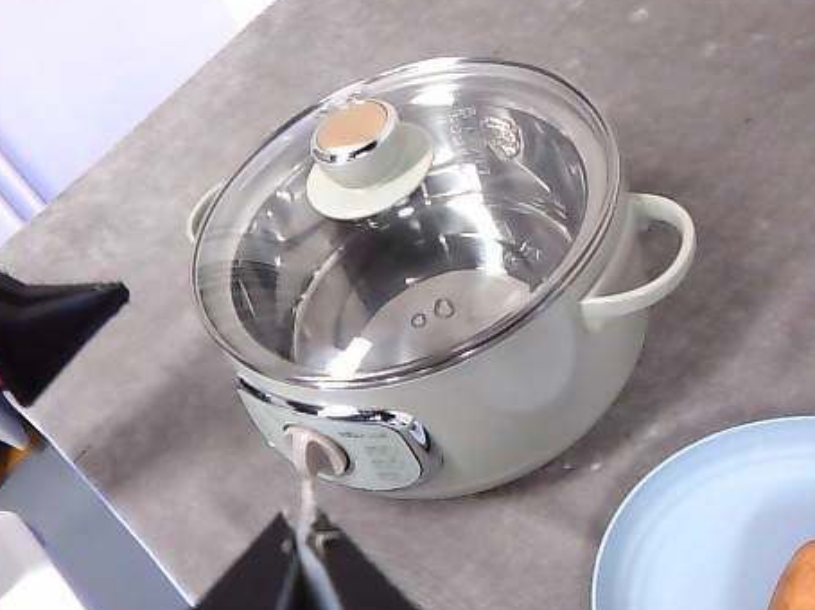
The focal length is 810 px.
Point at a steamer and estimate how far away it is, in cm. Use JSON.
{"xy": [505, 368], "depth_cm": 37.9}
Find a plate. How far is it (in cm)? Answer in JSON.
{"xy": [684, 557], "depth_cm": 40.5}
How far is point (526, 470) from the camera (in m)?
0.442
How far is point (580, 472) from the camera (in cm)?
46.0
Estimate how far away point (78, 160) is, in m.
1.565
